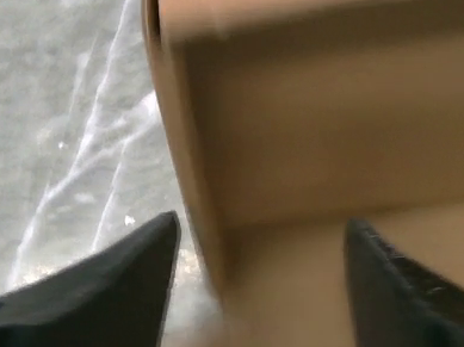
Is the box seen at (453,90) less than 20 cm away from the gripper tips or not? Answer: yes
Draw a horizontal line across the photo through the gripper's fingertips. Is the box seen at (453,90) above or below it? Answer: above
